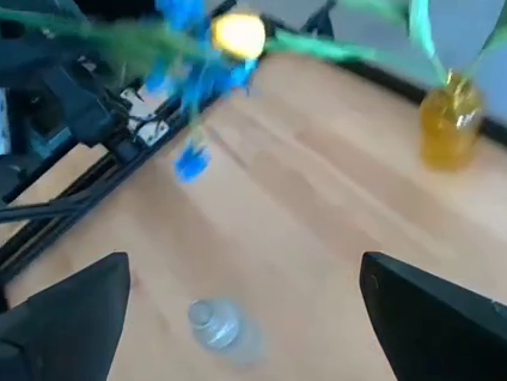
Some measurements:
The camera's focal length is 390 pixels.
The horizontal offset in the image from the tool tip to the yellow vase at (x=451, y=126) is 26.4 centimeters right.
